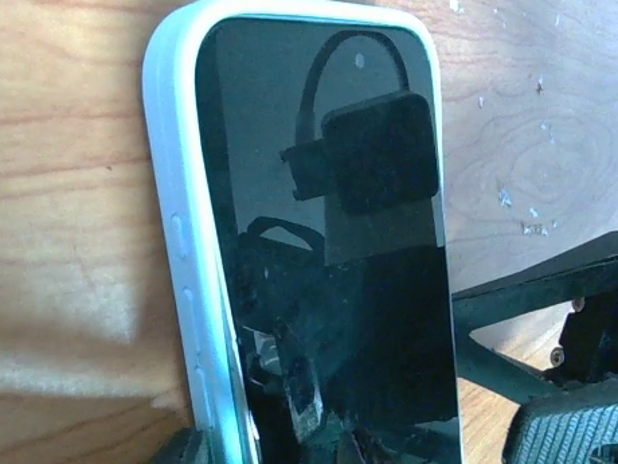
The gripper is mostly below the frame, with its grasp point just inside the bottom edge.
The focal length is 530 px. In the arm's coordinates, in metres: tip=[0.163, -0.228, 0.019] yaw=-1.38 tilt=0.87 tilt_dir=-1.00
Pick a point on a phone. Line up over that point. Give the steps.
Phone: at (292, 108)
Spot straight below the gripper: (273, 460)
Offset right in the picture ≈ 0.005 m
Offset up in the picture ≈ 0.062 m
Picture right, in the arm's axes = (cos(yaw), sin(yaw)) = (cos(-1.38), sin(-1.38)) = (0.190, -0.982)
Picture up, in the arm's axes = (-sin(yaw), cos(yaw)) = (0.982, 0.190)
Move = offset right × picture right + offset up × picture up = 0.005 × (0.190, -0.982) + 0.062 × (0.982, 0.190) = (0.062, 0.007) m
New position = tip + move = (0.163, -0.228) + (0.062, 0.007) = (0.225, -0.221) m
Length of the move = √(0.062² + 0.007²) = 0.062 m
Already lined up (within 0.02 m)? 0.062 ≥ 0.02, so no
